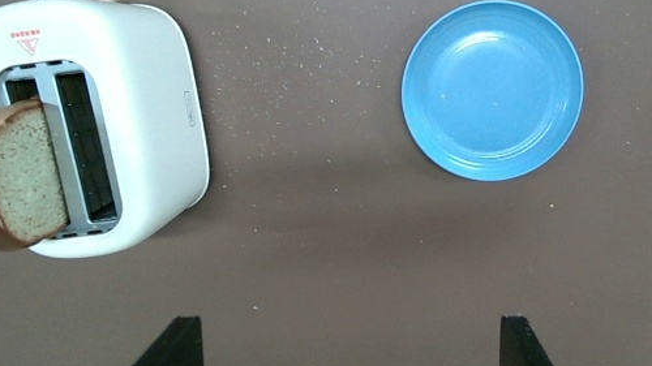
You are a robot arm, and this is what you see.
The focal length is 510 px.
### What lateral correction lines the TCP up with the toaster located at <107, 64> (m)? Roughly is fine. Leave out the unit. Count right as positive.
-0.22

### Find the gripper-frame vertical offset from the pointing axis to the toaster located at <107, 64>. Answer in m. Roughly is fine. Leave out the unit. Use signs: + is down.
-0.10

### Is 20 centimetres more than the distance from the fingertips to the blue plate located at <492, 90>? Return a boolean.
false

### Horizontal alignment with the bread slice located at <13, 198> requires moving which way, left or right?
left

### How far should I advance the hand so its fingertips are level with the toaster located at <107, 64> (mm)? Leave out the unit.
254

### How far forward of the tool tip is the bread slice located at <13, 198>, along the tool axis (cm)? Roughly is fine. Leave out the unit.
21

